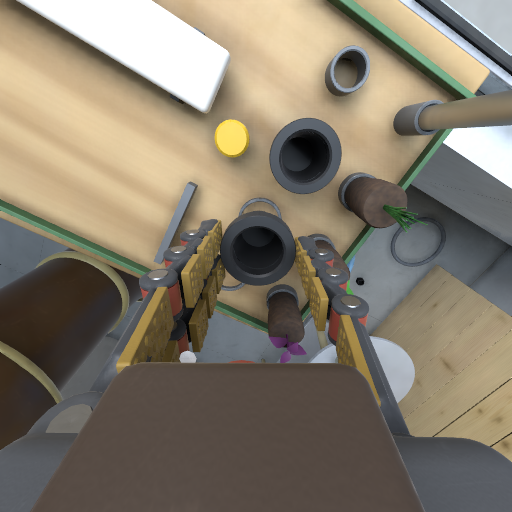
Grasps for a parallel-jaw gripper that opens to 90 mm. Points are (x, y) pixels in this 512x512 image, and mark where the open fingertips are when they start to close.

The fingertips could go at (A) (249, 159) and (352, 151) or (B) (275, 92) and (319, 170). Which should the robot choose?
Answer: A

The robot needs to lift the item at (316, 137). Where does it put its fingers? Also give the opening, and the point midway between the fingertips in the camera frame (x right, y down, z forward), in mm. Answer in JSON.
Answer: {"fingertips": [[283, 197], [320, 108]], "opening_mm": 74, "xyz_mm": [37, -83, 217]}

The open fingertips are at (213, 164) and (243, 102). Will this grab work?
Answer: Yes

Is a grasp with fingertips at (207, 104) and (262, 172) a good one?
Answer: No

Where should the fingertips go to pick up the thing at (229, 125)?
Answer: [[233, 105], [234, 169]]

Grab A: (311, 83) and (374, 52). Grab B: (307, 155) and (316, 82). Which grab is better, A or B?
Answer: A

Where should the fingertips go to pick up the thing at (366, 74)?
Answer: [[311, 82], [377, 64]]

